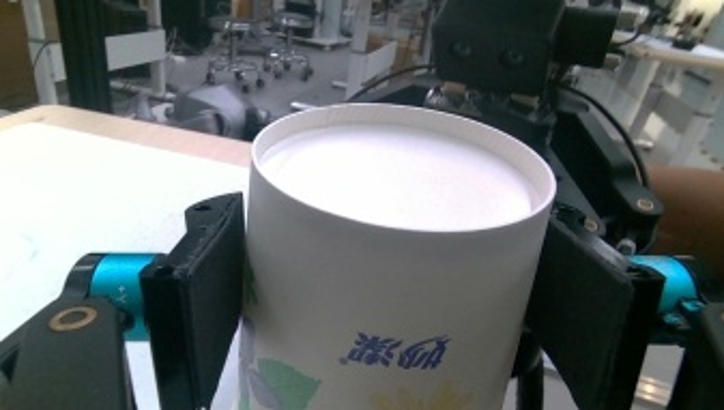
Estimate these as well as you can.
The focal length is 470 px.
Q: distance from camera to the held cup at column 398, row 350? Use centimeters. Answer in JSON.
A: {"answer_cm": 7.7}
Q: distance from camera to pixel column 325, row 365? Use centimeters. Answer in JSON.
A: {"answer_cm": 7.9}
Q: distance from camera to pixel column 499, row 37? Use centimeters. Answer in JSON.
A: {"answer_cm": 15.7}
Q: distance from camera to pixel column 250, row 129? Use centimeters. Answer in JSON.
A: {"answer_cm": 192.5}
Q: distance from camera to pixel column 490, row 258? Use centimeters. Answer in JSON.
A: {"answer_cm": 7.5}
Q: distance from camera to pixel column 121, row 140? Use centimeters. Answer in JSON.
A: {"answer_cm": 50.4}
